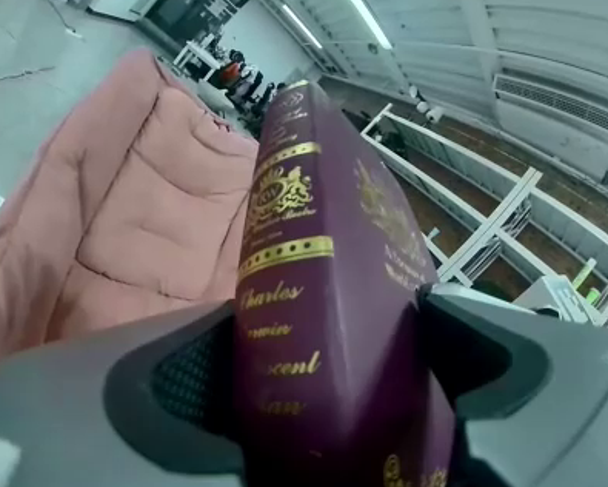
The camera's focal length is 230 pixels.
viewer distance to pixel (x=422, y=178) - 1.88 m.
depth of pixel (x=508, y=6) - 0.76 m.
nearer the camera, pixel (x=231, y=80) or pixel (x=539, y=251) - Pixel (x=539, y=251).
